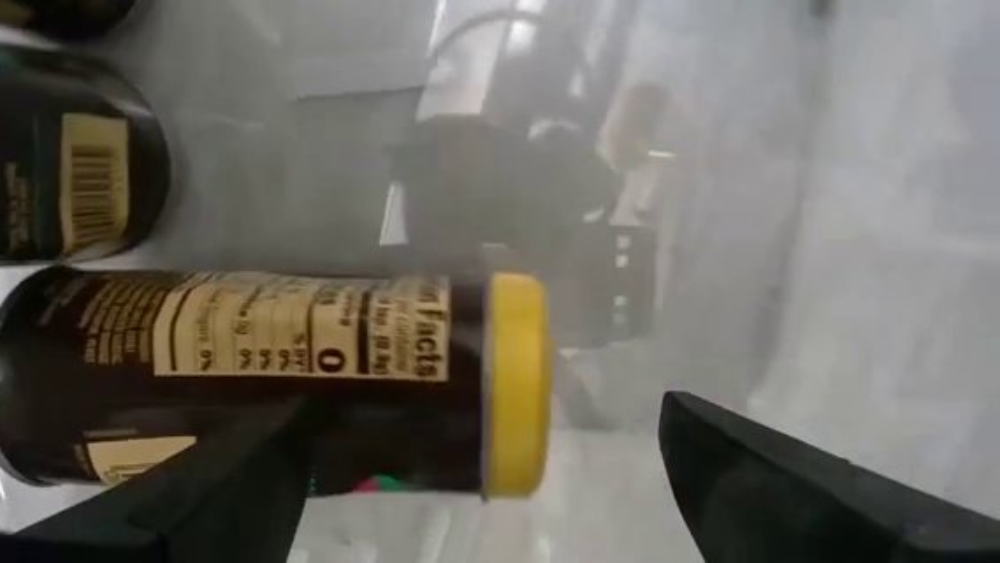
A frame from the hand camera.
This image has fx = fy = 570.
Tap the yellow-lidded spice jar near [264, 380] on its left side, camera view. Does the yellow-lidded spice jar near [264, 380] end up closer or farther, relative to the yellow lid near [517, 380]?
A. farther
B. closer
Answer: B
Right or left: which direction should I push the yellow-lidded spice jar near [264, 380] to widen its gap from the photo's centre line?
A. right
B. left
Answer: B
